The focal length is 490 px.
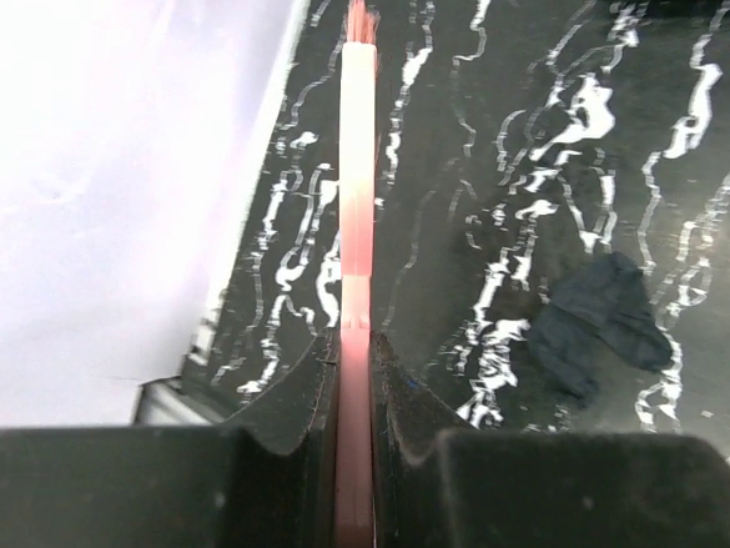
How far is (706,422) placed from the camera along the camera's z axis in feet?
0.86

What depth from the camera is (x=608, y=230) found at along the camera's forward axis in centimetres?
28.9

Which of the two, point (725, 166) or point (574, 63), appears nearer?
point (725, 166)

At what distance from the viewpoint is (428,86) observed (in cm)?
34.5

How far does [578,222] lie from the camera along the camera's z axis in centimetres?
29.7

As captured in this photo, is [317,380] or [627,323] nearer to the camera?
[317,380]

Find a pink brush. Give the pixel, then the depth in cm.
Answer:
(358, 206), 13.4 cm

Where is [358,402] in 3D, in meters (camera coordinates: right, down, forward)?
(-0.001, 0.029, 0.110)

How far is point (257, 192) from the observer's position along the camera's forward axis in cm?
41.7

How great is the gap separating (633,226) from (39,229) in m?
0.39

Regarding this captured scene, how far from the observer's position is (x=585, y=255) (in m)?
0.29

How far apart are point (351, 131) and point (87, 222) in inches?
12.11

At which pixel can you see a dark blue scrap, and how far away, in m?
[597, 322], 0.287 m

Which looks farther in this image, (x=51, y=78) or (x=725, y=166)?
(x=51, y=78)

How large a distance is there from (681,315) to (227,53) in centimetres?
38.6

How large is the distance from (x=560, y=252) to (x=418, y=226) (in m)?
0.10

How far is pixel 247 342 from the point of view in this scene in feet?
1.37

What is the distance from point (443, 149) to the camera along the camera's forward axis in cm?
33.9

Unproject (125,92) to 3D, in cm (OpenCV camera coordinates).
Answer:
(-17.4, -13.1, 35.3)
